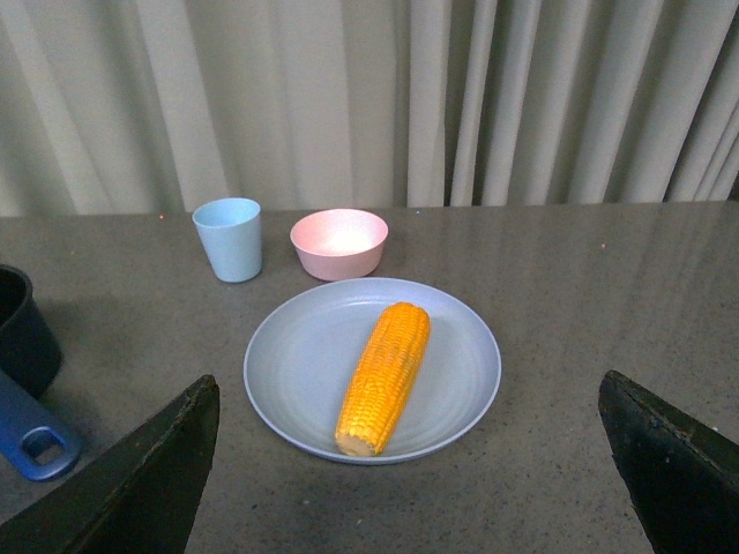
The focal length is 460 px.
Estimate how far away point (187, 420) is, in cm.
8.3
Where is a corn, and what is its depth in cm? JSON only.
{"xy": [383, 375], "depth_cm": 35.4}
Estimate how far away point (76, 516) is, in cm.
6.1
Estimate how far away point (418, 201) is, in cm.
71.2
